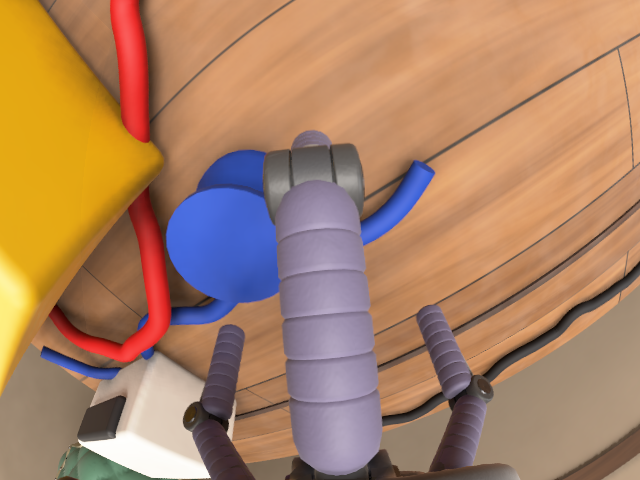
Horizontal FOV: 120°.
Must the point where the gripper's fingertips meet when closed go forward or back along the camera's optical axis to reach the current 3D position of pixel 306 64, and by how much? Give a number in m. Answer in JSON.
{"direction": "forward", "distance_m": 0.023}

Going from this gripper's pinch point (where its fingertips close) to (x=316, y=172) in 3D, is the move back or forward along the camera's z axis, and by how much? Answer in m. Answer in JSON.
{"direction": "back", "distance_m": 0.085}

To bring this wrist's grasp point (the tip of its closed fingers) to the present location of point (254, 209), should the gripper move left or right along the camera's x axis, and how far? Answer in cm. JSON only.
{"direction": "left", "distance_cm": 3.1}

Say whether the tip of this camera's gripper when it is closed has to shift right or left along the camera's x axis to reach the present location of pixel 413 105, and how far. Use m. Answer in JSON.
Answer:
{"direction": "right", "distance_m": 0.055}

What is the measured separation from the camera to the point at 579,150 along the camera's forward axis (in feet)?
0.598

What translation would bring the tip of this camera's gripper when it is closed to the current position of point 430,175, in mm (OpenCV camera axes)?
(65, -57, 43)

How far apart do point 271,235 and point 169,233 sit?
5.1 cm

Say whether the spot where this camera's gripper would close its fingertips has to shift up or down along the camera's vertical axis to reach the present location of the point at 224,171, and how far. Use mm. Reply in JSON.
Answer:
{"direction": "up", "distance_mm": 56}

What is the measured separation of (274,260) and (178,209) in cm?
5.2

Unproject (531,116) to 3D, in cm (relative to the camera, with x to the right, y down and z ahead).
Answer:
(15.2, -8.9, 17.0)

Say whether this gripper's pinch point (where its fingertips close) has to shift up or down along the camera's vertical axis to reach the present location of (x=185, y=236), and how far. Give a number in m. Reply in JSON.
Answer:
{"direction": "up", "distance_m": 0.019}

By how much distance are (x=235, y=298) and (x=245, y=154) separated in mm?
82

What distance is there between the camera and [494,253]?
235 mm

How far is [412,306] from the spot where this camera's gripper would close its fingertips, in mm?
160

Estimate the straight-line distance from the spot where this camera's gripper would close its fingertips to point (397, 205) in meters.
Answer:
0.084

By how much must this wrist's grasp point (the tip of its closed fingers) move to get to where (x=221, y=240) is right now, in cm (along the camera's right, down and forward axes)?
(-4.9, -1.7, 0.8)

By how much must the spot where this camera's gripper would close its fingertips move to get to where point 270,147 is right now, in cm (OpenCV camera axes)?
(-3.3, -7.4, 4.9)

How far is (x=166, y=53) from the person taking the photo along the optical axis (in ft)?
0.468

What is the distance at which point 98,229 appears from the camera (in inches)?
4.29

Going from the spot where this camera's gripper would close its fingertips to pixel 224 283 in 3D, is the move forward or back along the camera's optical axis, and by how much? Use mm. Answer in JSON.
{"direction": "forward", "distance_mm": 22}
